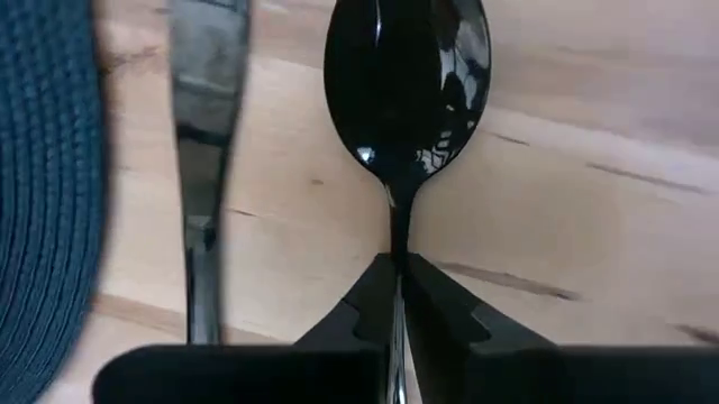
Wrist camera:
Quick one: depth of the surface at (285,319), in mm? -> 124 mm.
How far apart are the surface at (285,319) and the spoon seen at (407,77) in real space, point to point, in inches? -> 3.4 in.
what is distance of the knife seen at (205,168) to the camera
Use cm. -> 11.0 cm.
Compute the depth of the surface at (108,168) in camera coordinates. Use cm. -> 11.3 cm.
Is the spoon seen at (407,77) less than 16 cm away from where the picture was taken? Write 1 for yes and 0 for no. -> 1
